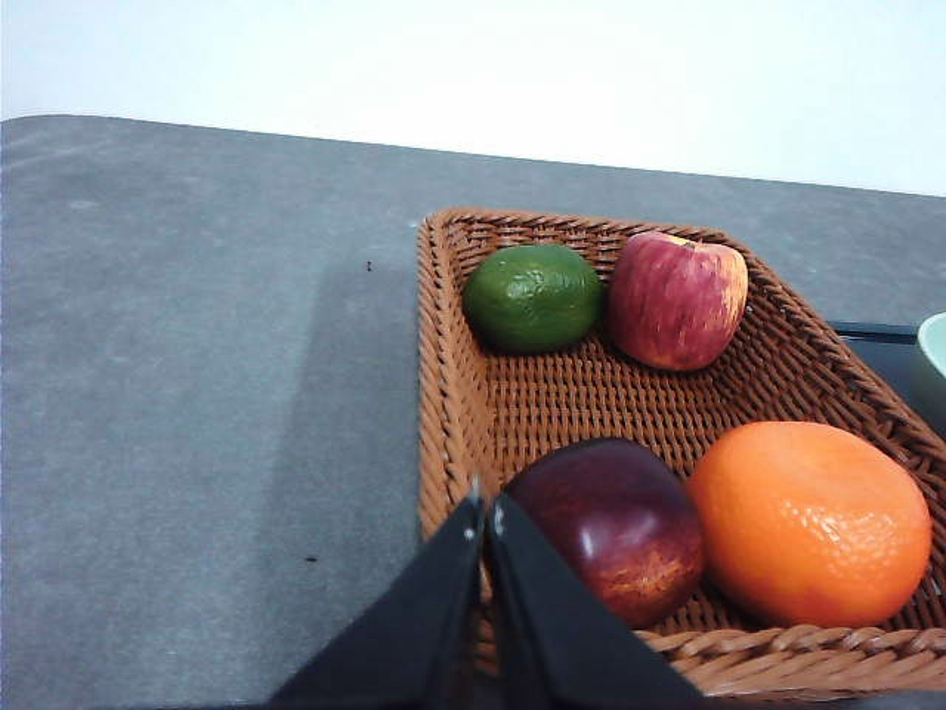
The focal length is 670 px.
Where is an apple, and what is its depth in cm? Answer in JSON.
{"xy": [676, 301], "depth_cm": 33.4}
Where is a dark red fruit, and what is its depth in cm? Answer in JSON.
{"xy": [621, 524], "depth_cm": 19.5}
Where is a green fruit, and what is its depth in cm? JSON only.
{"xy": [532, 296], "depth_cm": 33.9}
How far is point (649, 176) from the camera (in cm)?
73.2
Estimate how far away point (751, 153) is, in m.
0.743
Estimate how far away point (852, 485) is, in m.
0.217
